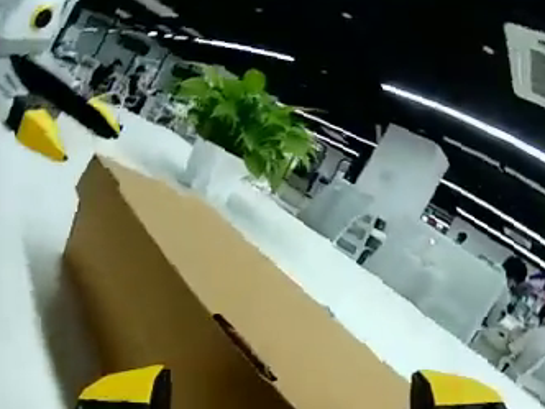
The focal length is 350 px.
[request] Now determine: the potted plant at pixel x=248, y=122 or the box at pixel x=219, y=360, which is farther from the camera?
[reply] the potted plant
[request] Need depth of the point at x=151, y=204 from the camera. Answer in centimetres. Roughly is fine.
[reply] approx. 25 centimetres
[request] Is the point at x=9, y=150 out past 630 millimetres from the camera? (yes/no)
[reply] no
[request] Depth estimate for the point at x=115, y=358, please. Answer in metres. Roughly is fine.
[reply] approx. 0.19 metres
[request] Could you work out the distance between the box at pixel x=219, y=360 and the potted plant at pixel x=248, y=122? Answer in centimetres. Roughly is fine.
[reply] approx. 70 centimetres
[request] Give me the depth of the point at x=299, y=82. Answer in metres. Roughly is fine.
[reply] approx. 5.04 metres
